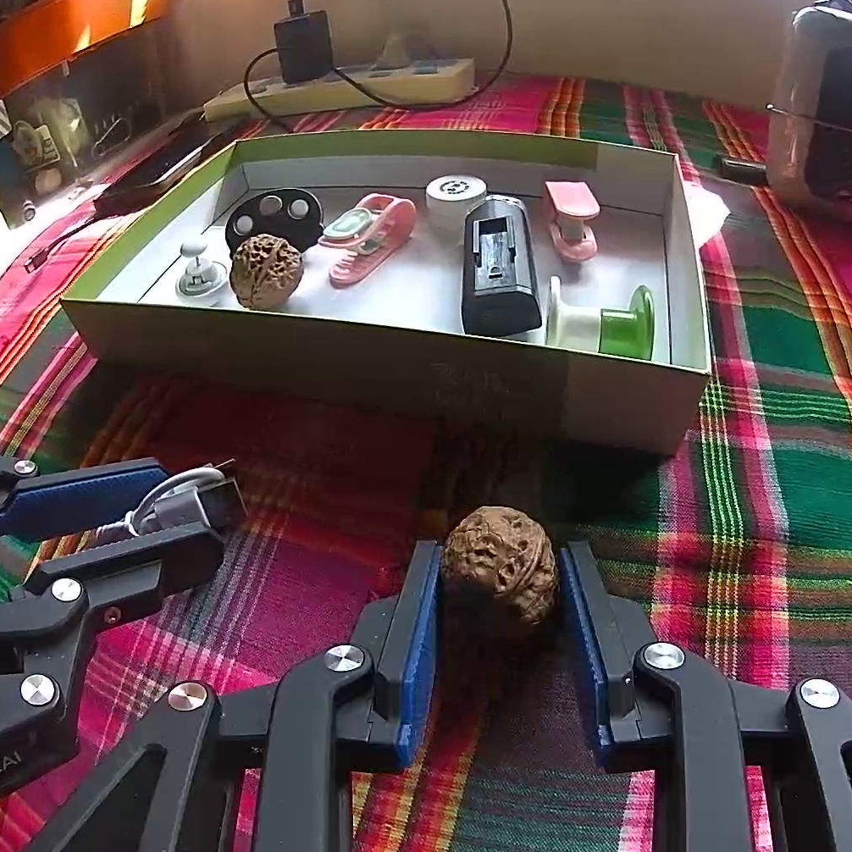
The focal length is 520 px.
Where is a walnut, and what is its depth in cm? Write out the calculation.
Pixel: (497, 556)
Edges: (451, 533), (553, 606)
Size in the image = √((553 - 451)² + (606 - 533)²) = 125 px
True size ≈ 2.7 cm
Depth = focal length · true size / size in the image = 520 · 2.7 / 125 = 11.2 cm
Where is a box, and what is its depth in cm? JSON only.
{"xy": [384, 343], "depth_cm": 13.7}
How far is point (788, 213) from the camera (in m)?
0.257
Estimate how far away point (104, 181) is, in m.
0.336
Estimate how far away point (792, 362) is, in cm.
17.6
